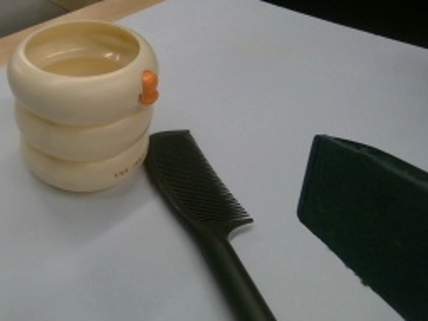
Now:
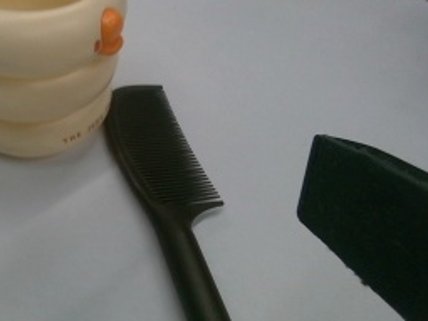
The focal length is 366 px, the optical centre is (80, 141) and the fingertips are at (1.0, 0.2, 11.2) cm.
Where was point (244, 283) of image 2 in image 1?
[280, 285]
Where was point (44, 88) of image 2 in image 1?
[99, 132]
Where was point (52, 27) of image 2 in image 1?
[107, 86]
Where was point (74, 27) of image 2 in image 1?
[120, 86]
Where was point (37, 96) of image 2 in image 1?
[94, 139]
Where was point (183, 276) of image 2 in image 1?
[227, 278]
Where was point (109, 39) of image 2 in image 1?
[149, 92]
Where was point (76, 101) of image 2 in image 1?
[123, 143]
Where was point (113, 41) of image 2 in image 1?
[151, 94]
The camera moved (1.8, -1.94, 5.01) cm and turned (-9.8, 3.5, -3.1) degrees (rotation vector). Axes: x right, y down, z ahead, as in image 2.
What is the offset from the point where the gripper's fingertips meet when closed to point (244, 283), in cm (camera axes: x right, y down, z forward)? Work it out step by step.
In image 1: (280, 285)
Lens distortion: small
Without the rotation = (280, 285) rotated by (9.8, -3.5, 3.1) degrees = (237, 223)
Shift in y = 223 - 283 = -60 px
Pixels from centre = 223 - 141 = 82 px
Depth = (focal length × move down - pixels from centre × move ahead) / shift = (366 × (-1.94) - 82 × 5.01) / (-60) = (-710.04 - 410.82) / (-60) = -1120.86 / (-60) = 18.7 cm
Right of the camera = (x - centre x) × depth / focal length = (244 - 80) × 18.7 / 366 = 8.4 cm
Down from the camera = (y - centre y) × depth / focal length = (283 - 141) × 18.7 / 366 = 7.3 cm
From the fingertips = (right, down, depth) - fingertips = (8.4, 7.3, 18.7) - (1.0, 0.2, 11.2) = (7.4, 7.1, 7.5) cm
If I closed now, would that point be between the fingertips? no
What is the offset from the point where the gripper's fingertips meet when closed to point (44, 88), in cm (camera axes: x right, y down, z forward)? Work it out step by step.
In image 1: (99, 132)
Lens distortion: small
Without the rotation = (99, 132) rotated by (9.8, -3.5, 3.1) degrees = (79, 69)
Shift in x = 79 - 44 = 35 px
Pixels from centre = 79 - 80 = -1 px
Depth = (focal length × move right - pixels from centre × move ahead) / shift = (366 × 1.8 - (-1) × 5.01) / 35 = (658.8 - (-5.01)) / 35 = 663.81 / 35 = 19.0 cm
Right of the camera = (x - centre x) × depth / focal length = (44 - 80) × 19.0 / 366 = -1.9 cm
Down from the camera = (y - centre y) × depth / focal length = (88 - 141) × 19.0 / 366 = -2.8 cm
From the fingertips = (right, down, depth) - fingertips = (-1.9, -2.8, 19.0) - (1.0, 0.2, 11.2) = (-2.9, -3.0, 7.8) cm
If I closed now, would that point be between the fingertips? no
